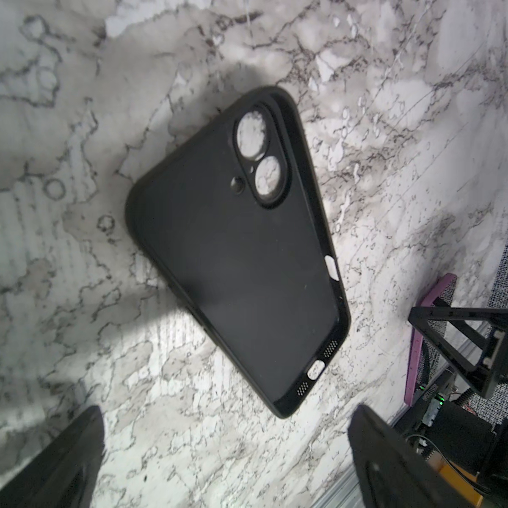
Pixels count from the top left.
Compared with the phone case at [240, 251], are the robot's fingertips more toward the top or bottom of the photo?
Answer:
bottom
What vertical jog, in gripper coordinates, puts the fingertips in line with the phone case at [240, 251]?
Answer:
3.7 cm up
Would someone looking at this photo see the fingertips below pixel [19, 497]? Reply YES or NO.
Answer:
NO
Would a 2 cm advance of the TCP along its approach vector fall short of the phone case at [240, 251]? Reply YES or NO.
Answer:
YES
